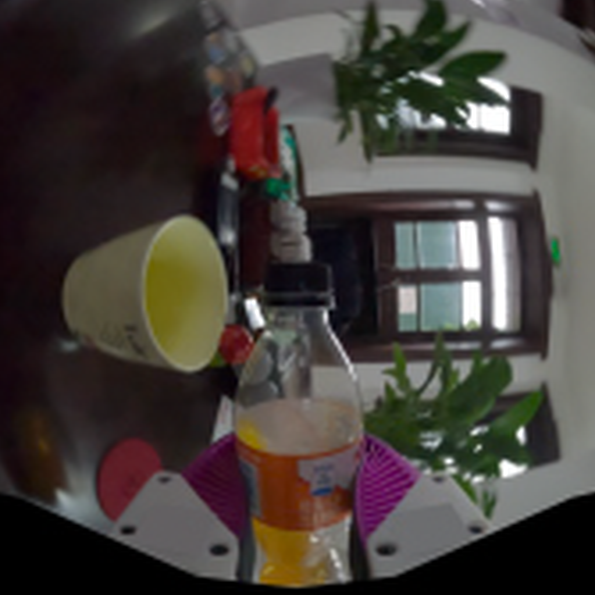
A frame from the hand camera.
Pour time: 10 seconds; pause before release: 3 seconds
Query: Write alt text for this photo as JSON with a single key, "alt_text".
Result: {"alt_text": "A gripper with purple fingers holds a bottle of orange drink near a pale cup on a dark table, with plants and windows behind."}
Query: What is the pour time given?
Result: 10 seconds
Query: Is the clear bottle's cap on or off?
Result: The cap is on.
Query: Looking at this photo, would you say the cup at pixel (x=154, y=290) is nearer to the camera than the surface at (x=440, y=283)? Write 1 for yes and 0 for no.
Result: 1
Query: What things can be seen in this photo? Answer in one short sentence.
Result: A bottle held in a gripper, a paper cup, a red disc, green plants, windows and a dark table are in view.
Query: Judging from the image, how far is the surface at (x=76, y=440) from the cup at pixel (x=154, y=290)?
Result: 0.13m
